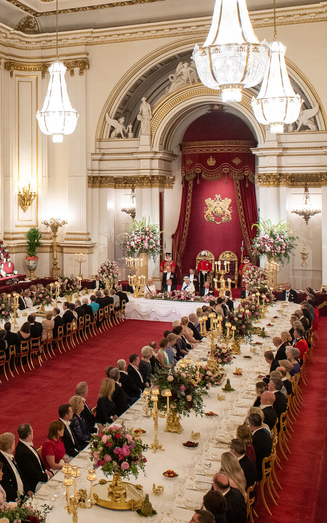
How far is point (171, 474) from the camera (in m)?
5.523
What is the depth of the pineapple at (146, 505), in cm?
482.0
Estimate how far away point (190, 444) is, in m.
6.207
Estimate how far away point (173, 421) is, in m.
6.637
